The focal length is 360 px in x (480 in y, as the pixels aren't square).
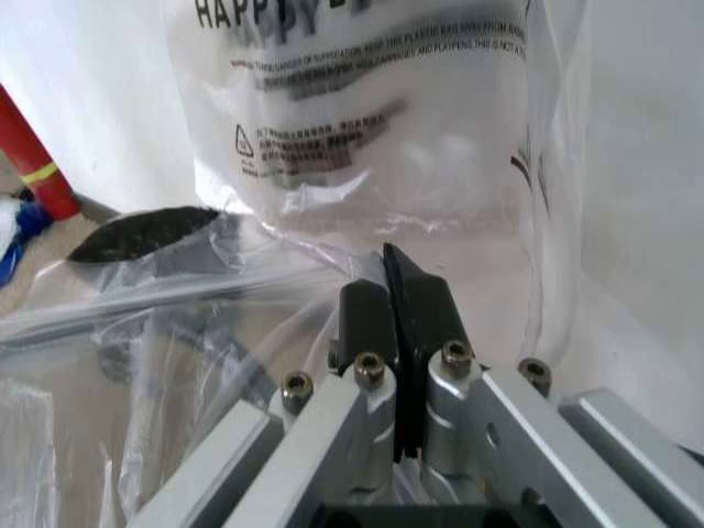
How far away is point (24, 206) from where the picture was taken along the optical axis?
81.2cm

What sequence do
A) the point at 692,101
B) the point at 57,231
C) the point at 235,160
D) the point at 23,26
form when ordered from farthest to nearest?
the point at 57,231 > the point at 23,26 > the point at 235,160 > the point at 692,101

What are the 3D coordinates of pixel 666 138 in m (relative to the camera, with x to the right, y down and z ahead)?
(0.151, -0.045, 0.167)

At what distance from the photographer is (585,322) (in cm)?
24.1

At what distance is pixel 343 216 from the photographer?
0.832 feet

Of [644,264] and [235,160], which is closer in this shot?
[644,264]

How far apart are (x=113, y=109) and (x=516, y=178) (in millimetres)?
470

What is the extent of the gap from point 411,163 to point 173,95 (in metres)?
0.26

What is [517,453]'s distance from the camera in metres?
0.07

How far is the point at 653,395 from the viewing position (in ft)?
0.80

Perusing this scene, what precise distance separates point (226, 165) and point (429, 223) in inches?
5.90

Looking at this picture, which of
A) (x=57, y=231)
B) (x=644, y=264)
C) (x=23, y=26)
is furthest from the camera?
(x=57, y=231)

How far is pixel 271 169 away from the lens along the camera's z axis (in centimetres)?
24.5

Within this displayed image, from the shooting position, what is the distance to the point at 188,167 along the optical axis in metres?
0.42

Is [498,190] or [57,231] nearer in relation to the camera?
[498,190]

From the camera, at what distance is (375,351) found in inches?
3.68

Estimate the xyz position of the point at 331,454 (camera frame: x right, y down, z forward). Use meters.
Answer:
(-0.003, 0.027, 0.068)

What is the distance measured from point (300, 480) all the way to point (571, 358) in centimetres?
27.0

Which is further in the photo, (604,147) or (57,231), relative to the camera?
(57,231)

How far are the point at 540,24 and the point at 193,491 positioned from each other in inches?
7.28

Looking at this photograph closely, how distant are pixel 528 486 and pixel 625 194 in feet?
0.58

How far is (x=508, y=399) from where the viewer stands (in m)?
0.07

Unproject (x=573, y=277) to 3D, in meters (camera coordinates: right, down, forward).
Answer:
(0.144, 0.006, 0.225)
